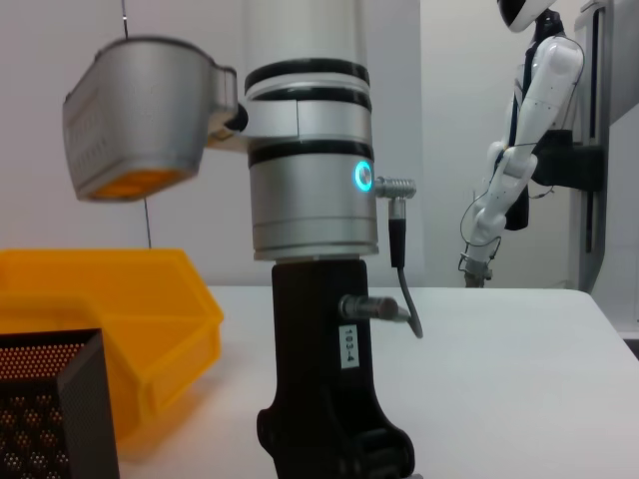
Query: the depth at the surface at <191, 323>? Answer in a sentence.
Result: The surface at <191, 323> lies at roughly 20.8 in from the camera.
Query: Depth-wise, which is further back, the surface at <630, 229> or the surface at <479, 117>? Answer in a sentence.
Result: Of the surface at <630, 229> and the surface at <479, 117>, the more distant from the viewpoint is the surface at <479, 117>.
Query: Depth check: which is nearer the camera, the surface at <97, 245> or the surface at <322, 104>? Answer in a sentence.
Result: Comparing how far the surface at <97, 245> and the surface at <322, 104> are from the camera, the nearer is the surface at <322, 104>.
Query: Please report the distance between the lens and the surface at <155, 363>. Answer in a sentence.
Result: The camera sees the surface at <155, 363> at a depth of 16.9 in.
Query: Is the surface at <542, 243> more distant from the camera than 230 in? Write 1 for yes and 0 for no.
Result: 0
